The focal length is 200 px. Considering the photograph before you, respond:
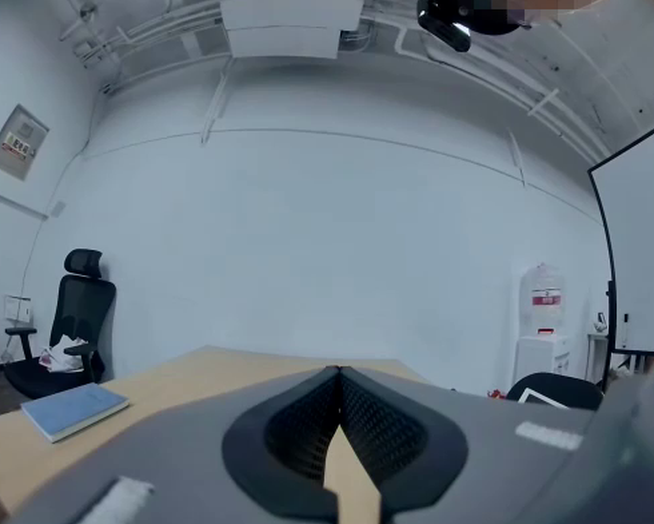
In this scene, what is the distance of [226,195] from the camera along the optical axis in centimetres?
106.3

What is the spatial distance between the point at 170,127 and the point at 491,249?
8.014 ft

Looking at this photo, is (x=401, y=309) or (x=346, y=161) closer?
(x=401, y=309)

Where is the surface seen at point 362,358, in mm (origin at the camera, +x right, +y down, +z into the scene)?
(177, 490, 942)

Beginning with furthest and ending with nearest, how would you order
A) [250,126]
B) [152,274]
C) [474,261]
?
[250,126] > [474,261] > [152,274]

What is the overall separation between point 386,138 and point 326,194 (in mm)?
613

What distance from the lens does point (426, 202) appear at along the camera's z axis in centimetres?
112.7

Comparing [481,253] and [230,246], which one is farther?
[481,253]

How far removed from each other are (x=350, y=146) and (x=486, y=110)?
1.65 metres

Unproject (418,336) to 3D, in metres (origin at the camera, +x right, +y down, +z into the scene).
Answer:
(0.490, 0.396, 0.977)

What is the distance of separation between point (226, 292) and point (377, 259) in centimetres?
80.0

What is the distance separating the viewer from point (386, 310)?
994mm

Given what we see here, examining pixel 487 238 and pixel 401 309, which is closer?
pixel 401 309

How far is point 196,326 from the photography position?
0.92 m

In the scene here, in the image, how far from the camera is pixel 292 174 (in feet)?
3.64

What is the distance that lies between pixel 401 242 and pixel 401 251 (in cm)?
5.3

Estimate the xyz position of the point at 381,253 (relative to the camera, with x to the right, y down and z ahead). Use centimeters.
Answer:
(28.8, -4.8, 104.9)

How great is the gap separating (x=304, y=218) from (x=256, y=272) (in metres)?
0.38

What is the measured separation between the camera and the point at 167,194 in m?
1.04

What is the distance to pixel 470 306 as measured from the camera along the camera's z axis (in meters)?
1.02

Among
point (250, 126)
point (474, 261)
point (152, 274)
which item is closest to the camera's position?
point (152, 274)

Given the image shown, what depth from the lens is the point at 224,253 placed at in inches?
39.41

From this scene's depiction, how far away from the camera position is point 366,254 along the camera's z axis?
1.04 m
